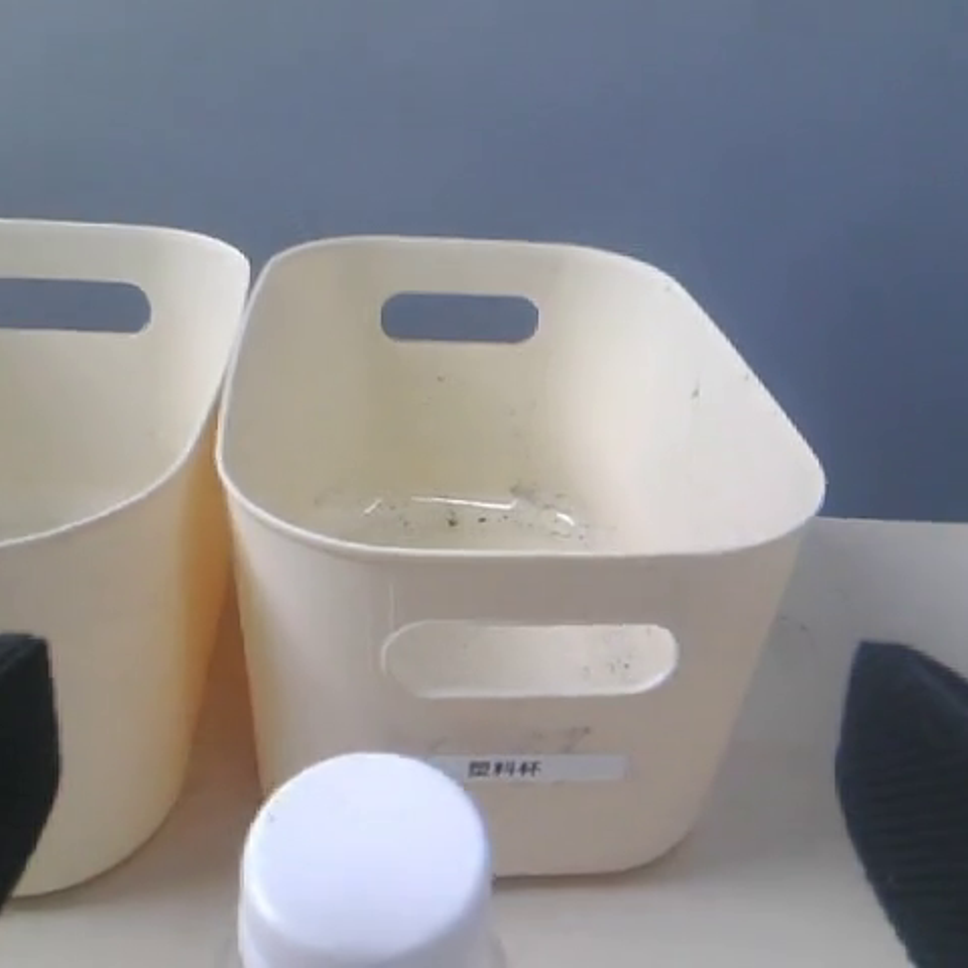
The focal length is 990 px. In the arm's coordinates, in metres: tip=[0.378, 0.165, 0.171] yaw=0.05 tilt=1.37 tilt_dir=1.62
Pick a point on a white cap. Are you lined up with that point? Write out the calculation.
White cap: at (366, 858)
Spot straight below the gripper: (437, 930)
Error right in the image ≈ -0.011 m
Error up in the image ≈ 0.012 m
Image right, in the arm's axes = (cos(yaw), sin(yaw)) = (cos(0.05), sin(0.05)) = (0.999, 0.050)
Image up, in the arm's axes = (-sin(yaw), cos(yaw)) = (-0.050, 0.999)
Move = error right × image right + error up × image up = -0.011 × (0.999, 0.050) + 0.012 × (-0.050, 0.999) = (-0.012, 0.011) m
Goal = tip + move = (0.378, 0.165) + (-0.012, 0.011) = (0.366, 0.176) m
Length of the move = √((-0.012)² + 0.011²) = 0.016 m
Lined up (within 0.02 m)? 0.016 < 0.02, so yes
